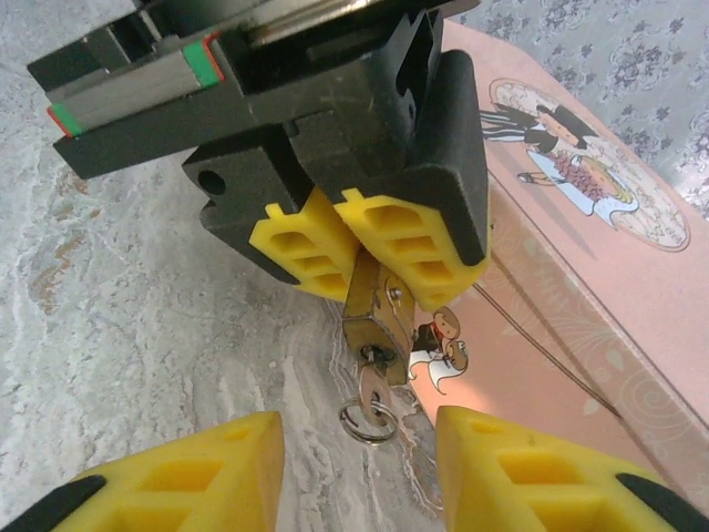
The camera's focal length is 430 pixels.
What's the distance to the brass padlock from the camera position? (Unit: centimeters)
9.8 cm
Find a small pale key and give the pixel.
column 372, row 390
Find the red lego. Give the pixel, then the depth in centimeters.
not visible
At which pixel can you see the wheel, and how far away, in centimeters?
not found
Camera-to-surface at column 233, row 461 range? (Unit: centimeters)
6.9 cm
